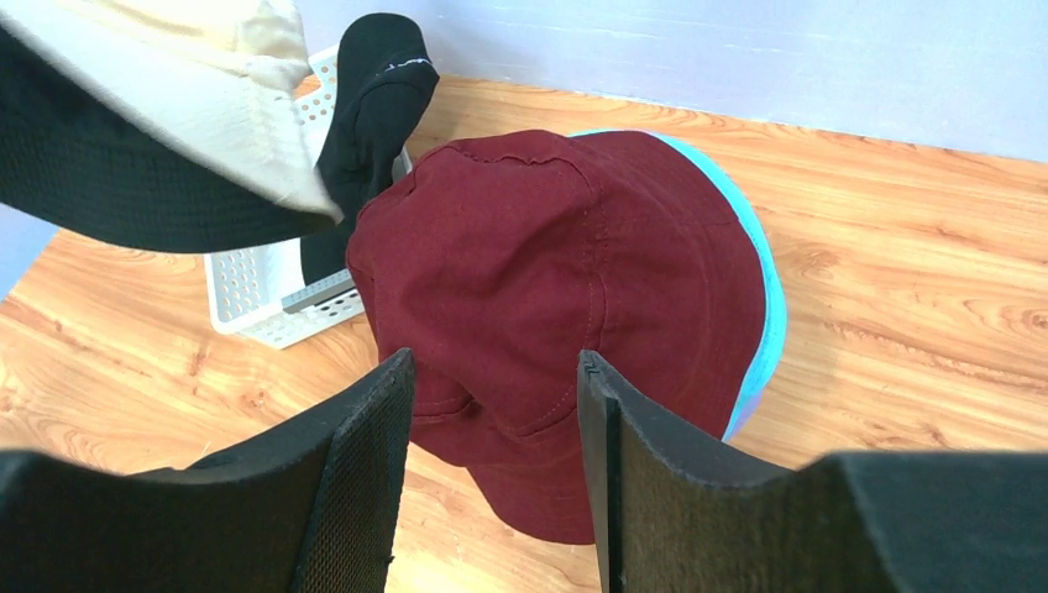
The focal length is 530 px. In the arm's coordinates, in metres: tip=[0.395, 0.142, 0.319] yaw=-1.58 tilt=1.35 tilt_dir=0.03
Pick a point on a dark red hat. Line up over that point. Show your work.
Dark red hat: pixel (555, 246)
Spot straight below the gripper: (532, 413)
Error right in the image ≈ 0.012 m
Error up in the image ≈ 0.064 m
Image right, in the arm's axes = (cos(yaw), sin(yaw)) = (cos(-1.58), sin(-1.58)) = (-0.009, -1.000)
Image up, in the arm's axes = (-sin(yaw), cos(yaw)) = (1.000, -0.009)
Move = error right × image right + error up × image up = 0.012 × (-0.009, -1.000) + 0.064 × (1.000, -0.009) = (0.064, -0.013) m
New position = tip + move = (0.395, 0.142) + (0.064, -0.013) = (0.459, 0.129) m
Distance to move = √(0.064² + (-0.013)²) = 0.065 m
Lined up to begin with (within 0.02 m)? 0.065 ≥ 0.02, so no
